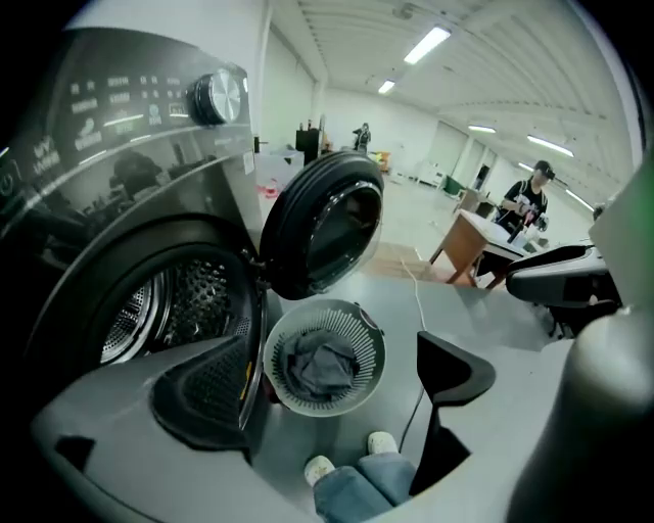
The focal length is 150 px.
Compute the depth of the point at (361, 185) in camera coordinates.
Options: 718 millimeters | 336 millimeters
336 millimeters
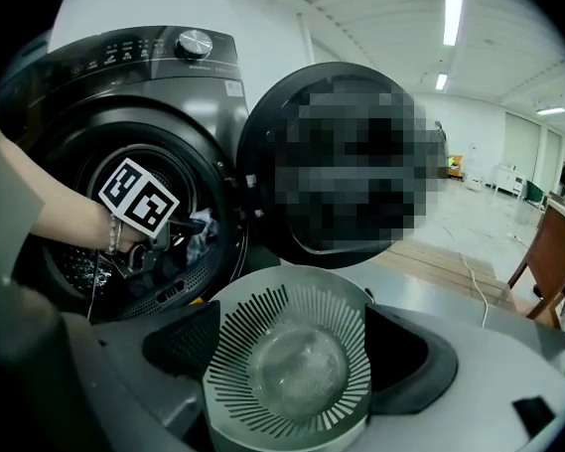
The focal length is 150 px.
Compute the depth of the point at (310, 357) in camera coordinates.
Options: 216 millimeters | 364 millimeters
364 millimeters
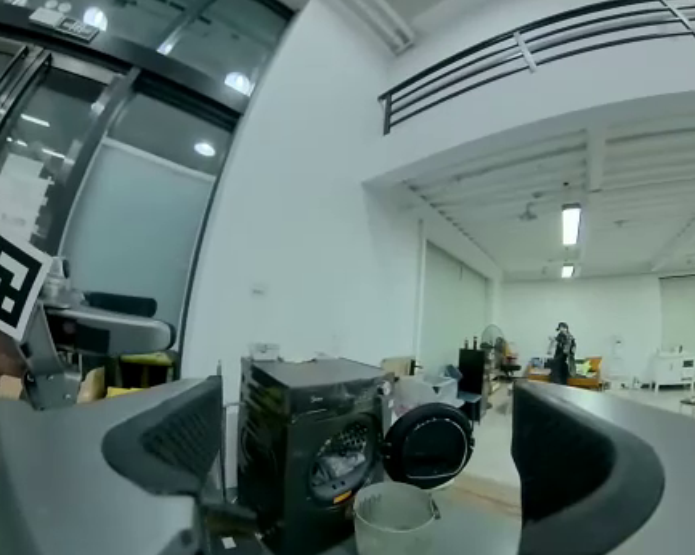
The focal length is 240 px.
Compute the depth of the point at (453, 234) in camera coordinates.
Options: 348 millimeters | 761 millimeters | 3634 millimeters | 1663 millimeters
3634 millimeters
